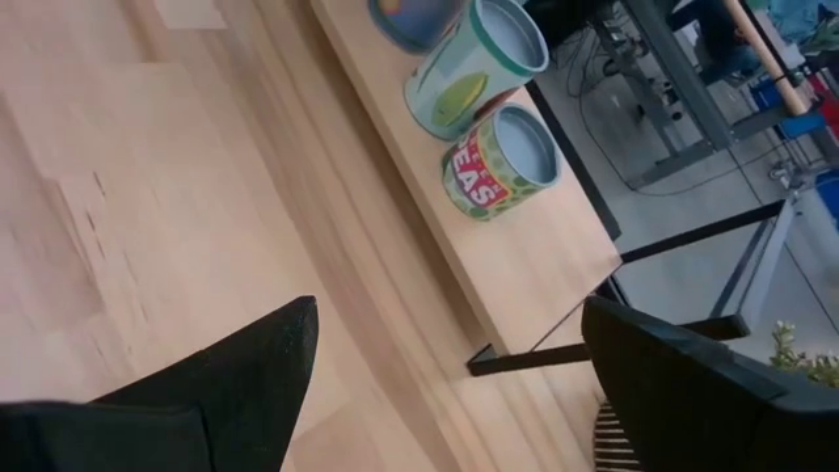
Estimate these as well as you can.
Prompt: find the forward offset of the can at column 488, row 58 from the fingertips along the gripper's axis
Answer in a sentence.
Response: Ignoring sideways offset, the can at column 488, row 58 is ahead of the fingertips along the approach axis by 19 cm.

Prompt: wrist view, how much up or down to line the jaws with the can at column 488, row 58? Answer in a sentence.
Response: The up/down move of the end effector in its own frame that lines it up with the can at column 488, row 58 is 7 cm up.

Prompt: gripper to the can at column 488, row 58: go left or go right? Answer in a sentence.
Response: In this image, the can at column 488, row 58 sits on the gripper's right.

